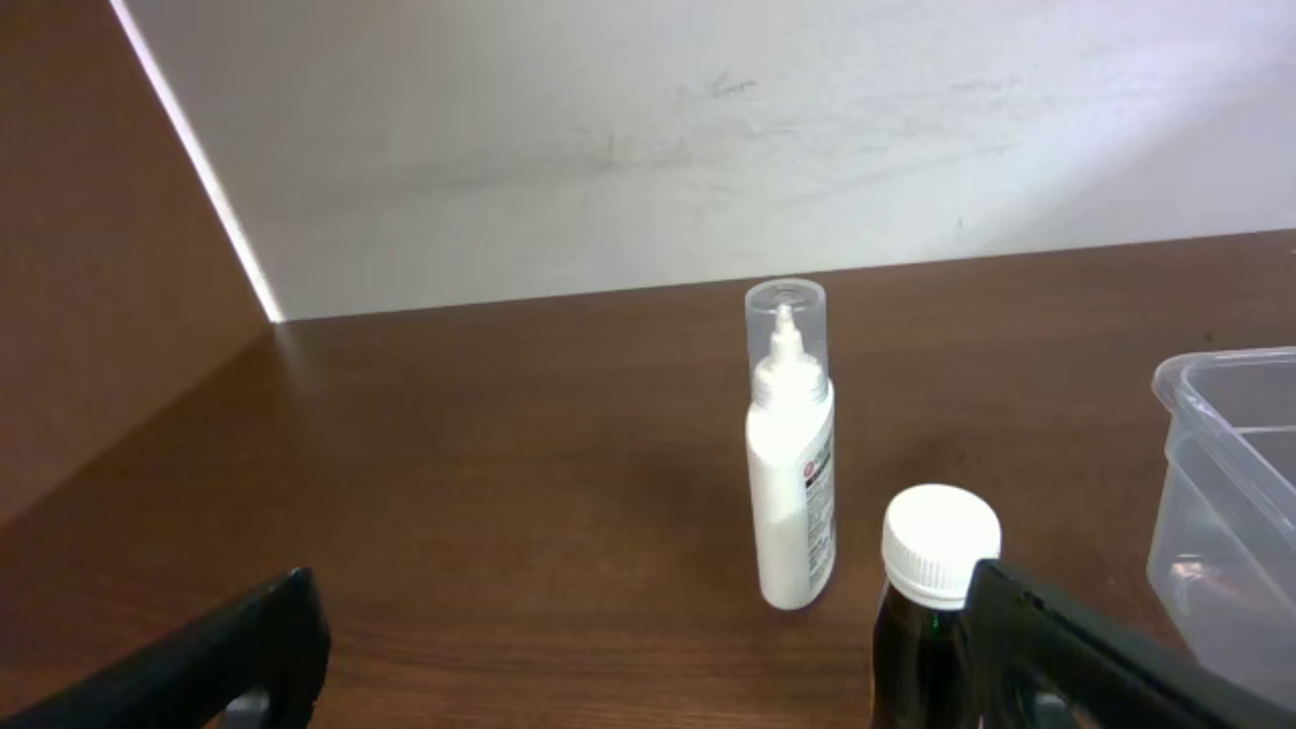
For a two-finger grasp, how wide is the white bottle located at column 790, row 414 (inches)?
Roughly 1.3 in.
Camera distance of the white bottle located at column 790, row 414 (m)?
Roughly 0.245 m.
